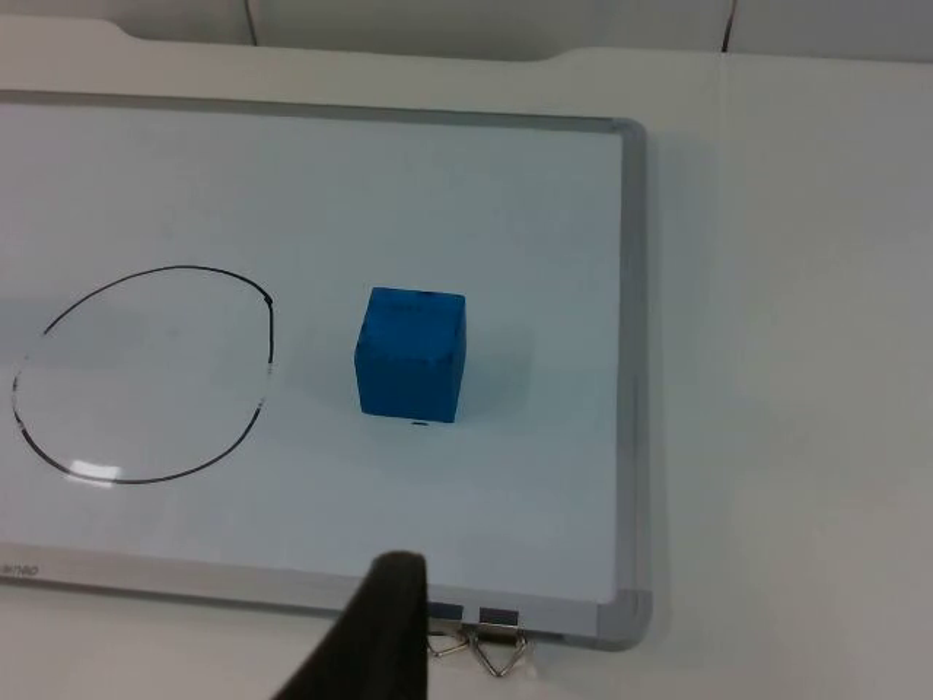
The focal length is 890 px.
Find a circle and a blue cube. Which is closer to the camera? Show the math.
Circle: pixel (140, 387), depth ≈ 50.2 cm
Blue cube: pixel (410, 358), depth ≈ 44.1 cm
Comparison: 44.1 < 50.2
Closer to the camera: blue cube
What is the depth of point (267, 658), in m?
0.405
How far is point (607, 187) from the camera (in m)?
0.606
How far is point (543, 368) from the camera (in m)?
0.504
